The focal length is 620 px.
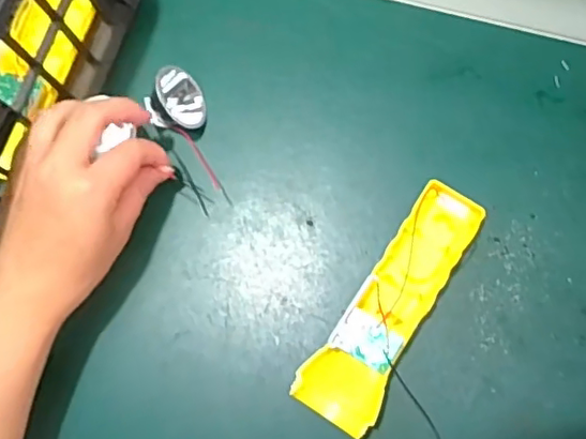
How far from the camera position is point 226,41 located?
45.9 centimetres

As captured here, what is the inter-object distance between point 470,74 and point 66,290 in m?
0.301

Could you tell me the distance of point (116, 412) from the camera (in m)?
0.410

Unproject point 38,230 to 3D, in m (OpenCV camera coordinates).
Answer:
(-0.139, 0.005, 0.360)

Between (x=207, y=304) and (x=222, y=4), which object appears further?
(x=222, y=4)

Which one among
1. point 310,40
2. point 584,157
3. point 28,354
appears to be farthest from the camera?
point 310,40

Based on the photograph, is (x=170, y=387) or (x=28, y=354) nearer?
(x=28, y=354)

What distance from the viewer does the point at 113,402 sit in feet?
1.348

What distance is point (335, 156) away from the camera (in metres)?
0.434

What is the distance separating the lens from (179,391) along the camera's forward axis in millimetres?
412

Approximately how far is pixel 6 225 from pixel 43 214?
2.8cm

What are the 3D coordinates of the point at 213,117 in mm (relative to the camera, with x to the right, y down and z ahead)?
(-55, -74, 445)

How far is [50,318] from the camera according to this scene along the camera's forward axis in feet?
1.219

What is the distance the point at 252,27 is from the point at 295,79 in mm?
54

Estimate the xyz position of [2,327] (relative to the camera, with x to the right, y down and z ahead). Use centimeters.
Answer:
(-15.6, 5.7, 36.1)

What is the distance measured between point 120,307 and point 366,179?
0.606 feet

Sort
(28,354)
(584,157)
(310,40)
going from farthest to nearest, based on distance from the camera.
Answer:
(310,40), (584,157), (28,354)

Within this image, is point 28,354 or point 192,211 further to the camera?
point 192,211

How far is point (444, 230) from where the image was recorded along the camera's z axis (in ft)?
1.319

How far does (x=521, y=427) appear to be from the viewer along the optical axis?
0.377m

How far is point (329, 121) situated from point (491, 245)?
0.471ft

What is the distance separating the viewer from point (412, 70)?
1.436ft

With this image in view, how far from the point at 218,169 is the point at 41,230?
0.122m
